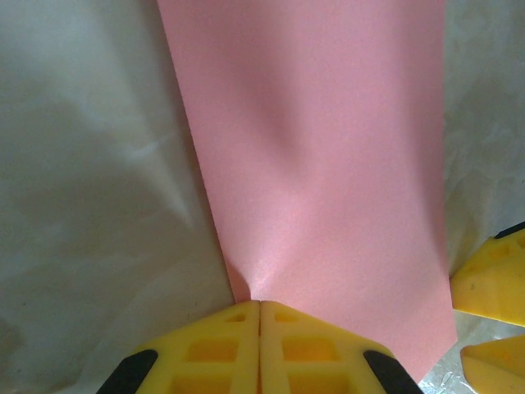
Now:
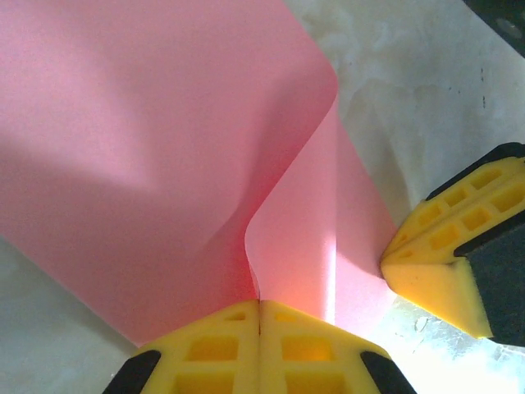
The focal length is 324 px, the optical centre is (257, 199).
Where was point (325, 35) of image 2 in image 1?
[453, 131]
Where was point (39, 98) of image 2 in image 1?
[258, 171]
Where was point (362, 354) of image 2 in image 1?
on the gripper
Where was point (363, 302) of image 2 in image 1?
[413, 354]
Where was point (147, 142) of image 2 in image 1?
[315, 212]
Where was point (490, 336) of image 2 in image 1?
out of view
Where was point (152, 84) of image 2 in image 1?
[332, 165]
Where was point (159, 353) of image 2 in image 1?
on the gripper
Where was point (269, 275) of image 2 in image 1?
[362, 327]
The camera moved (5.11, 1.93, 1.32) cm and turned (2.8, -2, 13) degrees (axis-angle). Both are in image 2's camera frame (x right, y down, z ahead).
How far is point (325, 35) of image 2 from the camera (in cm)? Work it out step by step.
Same point in image 1: (453, 131)
Lens distortion: small
Corrected for the turn = (453, 131) rotated by (-2.8, 2, -13) degrees = (447, 102)
Disparity in x = 447 − 325 = 122 px
Pixels from centre = 447 − 257 = 190 px
Depth = (focal length × move right − pixels from centre × move ahead) / disparity = (324 × 5.11 − 190 × 1.32) / 122 = (1655.64 − 250.8) / 122 = 1404.84 / 122 = 11.5 cm
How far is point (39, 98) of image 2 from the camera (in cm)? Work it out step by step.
Same point in image 1: (258, 171)
Lens distortion: small
Corrected for the turn = (258, 171) rotated by (-2.8, 2, -13) degrees = (265, 186)
Disparity in x = 265 − 39 = 226 px
Pixels from centre = 265 − 257 = 8 px
Depth = (focal length × move right − pixels from centre × move ahead) / disparity = (324 × 5.11 − 8 × 1.32) / 226 = (1655.64 − 10.56) / 226 = 1645.08 / 226 = 7.3 cm
